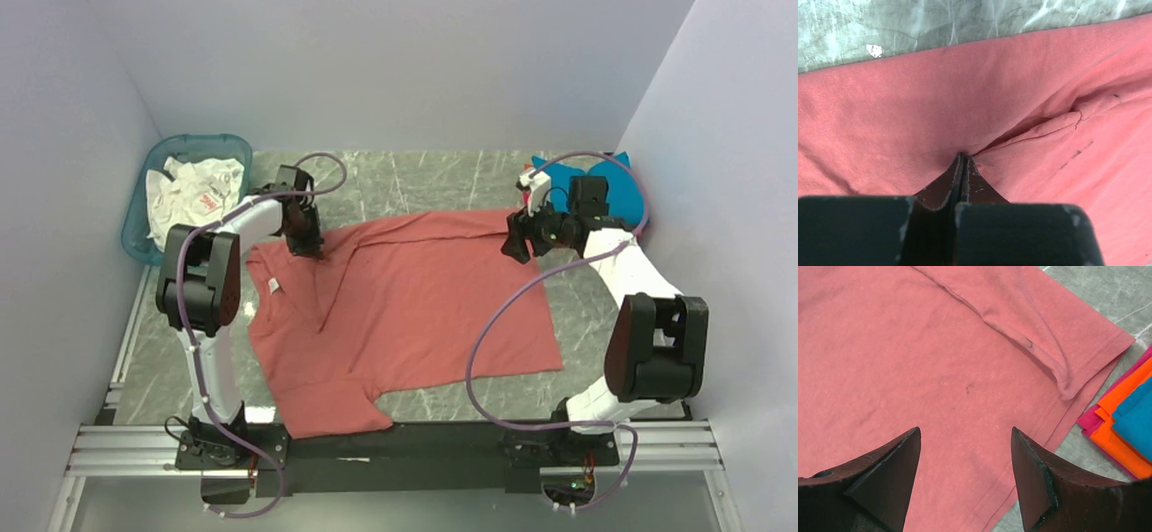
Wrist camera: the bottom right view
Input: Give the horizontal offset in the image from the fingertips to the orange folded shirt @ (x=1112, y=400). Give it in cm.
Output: Right: 14.0 cm
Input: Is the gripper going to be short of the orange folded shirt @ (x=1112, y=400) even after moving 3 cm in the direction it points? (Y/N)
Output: Y
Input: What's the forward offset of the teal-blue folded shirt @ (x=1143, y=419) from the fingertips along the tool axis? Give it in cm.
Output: 2.8 cm
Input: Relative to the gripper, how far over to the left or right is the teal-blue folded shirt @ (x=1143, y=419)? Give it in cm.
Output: Right: 14.2 cm
